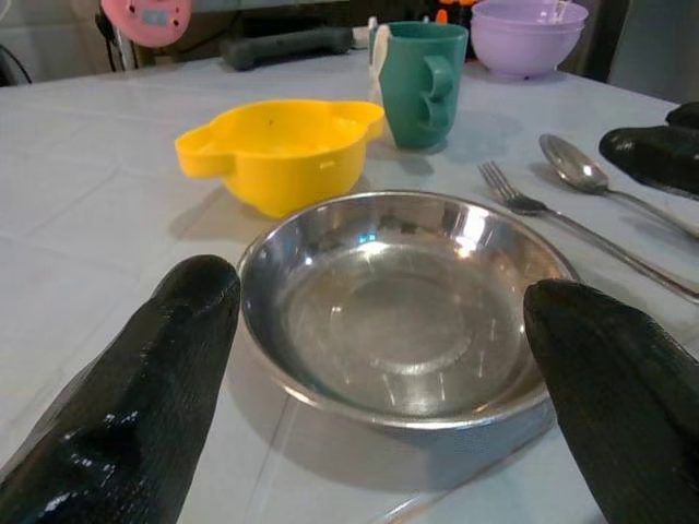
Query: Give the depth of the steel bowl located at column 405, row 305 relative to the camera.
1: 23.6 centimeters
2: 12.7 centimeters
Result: 1
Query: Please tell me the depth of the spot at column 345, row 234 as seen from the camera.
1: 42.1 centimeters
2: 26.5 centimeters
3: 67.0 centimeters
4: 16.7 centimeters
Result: 2
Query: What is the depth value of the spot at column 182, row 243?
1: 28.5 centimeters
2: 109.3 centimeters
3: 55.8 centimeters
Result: 1
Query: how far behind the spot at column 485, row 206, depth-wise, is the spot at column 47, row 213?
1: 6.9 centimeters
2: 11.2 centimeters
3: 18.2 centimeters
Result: 1
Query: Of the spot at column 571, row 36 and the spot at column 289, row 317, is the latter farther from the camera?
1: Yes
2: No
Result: 2
